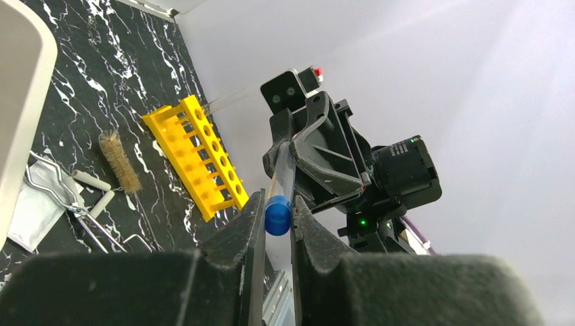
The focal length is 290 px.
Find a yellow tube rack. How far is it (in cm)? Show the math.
Location: (166, 121)
Endpoints: (167, 105), (229, 206)
Apparent size = sqrt((229 - 167)**2 + (206 - 105)**2) = 119 px
Physical size ~ 22.2 cm
Depth = focal length * physical size / apparent size = 290 * 22.2 / 119 = 54.1 cm
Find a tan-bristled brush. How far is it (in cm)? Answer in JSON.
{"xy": [110, 144], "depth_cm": 41.1}
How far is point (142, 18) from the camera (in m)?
0.605
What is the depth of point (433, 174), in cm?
29.7
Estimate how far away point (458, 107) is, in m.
0.648
